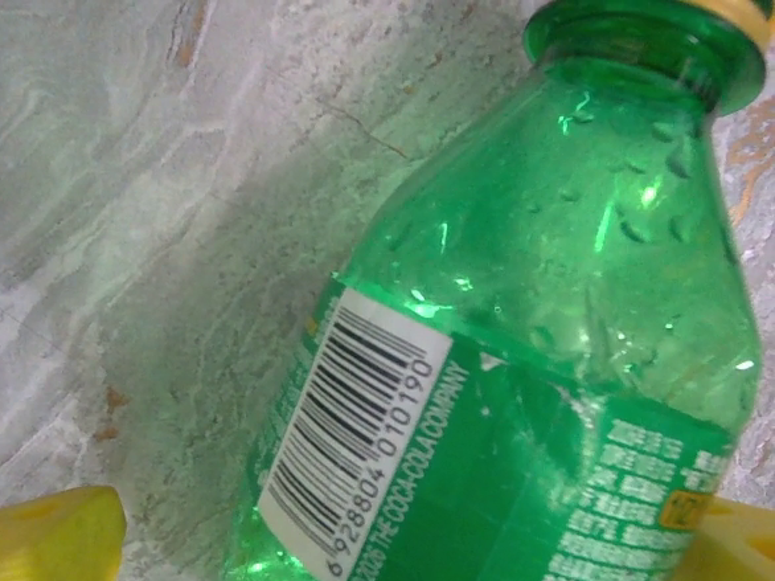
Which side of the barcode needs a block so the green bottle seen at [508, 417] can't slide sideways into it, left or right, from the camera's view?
right

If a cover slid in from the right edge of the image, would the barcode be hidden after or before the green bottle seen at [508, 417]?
after

